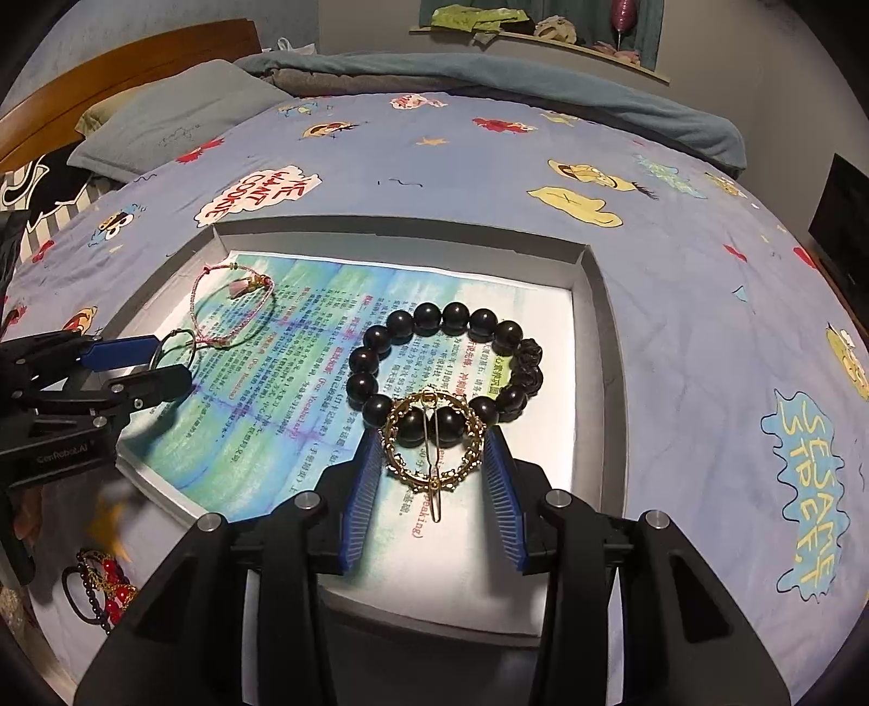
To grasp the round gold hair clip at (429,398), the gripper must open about 40 mm.
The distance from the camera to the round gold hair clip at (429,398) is 133 mm.
